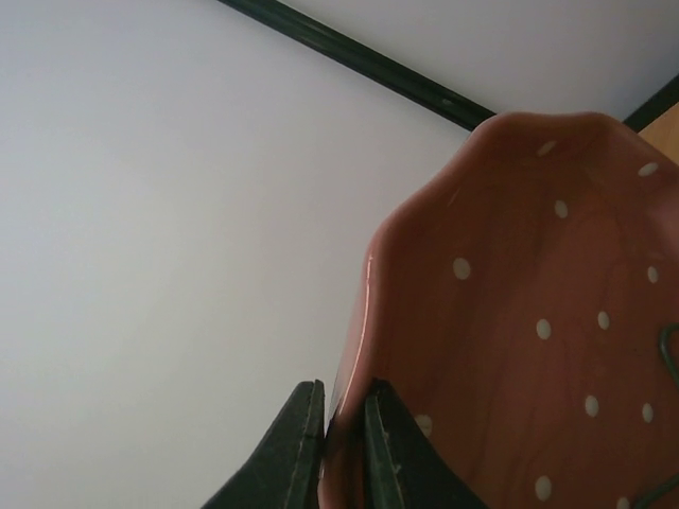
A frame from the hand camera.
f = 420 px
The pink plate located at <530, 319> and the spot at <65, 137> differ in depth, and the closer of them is the pink plate located at <530, 319>.
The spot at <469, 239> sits 133 mm from the camera.
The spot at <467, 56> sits 562 mm from the camera.
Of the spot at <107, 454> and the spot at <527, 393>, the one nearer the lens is the spot at <527, 393>.
